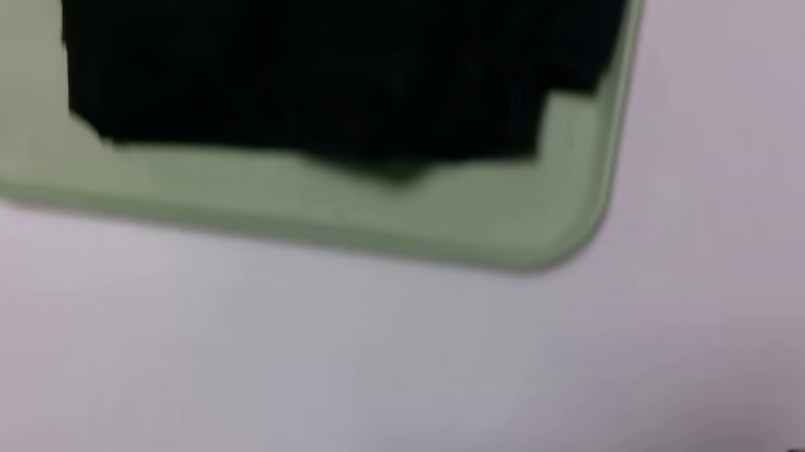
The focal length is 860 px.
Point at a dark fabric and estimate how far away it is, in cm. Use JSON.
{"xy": [350, 64], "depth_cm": 32.7}
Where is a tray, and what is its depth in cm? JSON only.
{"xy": [2, 128], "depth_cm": 35.0}
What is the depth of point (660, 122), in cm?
35.5
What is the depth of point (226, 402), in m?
0.360
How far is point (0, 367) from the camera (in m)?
0.359
